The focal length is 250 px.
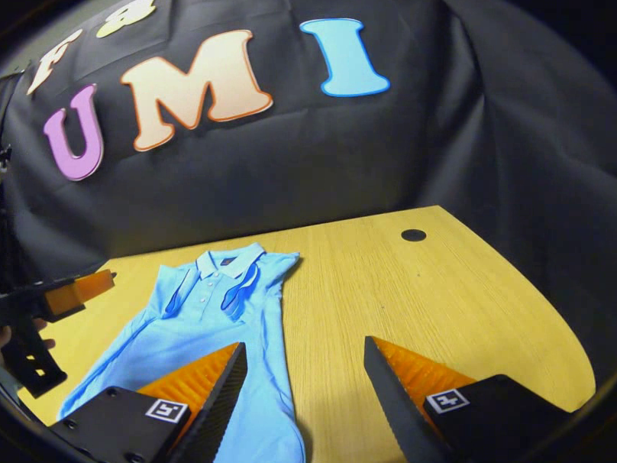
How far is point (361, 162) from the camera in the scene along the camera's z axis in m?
0.554

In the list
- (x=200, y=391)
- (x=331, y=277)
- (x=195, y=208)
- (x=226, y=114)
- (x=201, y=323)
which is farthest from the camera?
(x=195, y=208)

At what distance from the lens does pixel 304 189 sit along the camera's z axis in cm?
57.3

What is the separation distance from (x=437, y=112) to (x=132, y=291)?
2.978 feet

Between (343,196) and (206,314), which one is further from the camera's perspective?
(343,196)

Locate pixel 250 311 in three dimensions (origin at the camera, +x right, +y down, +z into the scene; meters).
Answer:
(-0.084, 0.133, 0.335)

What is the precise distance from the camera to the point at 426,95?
0.484 meters

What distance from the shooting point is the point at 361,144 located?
53.4 centimetres

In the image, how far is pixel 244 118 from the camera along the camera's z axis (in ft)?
1.562

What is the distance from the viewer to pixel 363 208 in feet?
2.011

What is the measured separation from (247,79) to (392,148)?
38.9 cm

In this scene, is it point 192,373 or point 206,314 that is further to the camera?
point 206,314

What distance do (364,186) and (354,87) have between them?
0.280m

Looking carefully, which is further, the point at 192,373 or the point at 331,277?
the point at 331,277

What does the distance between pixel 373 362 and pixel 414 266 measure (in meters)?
0.296

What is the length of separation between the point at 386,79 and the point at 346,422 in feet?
2.326

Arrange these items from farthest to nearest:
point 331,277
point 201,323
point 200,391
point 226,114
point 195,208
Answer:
point 195,208 > point 226,114 > point 331,277 > point 201,323 > point 200,391

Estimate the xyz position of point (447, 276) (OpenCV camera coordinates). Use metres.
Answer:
(0.221, 0.078, 0.339)

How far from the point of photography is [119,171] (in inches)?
18.81

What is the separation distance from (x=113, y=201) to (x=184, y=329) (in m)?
0.483

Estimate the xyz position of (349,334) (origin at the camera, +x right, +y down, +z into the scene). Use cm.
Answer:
(5.2, 14.6, 28.0)

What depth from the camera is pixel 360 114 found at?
1.637ft

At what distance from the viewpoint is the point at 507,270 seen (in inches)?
12.09
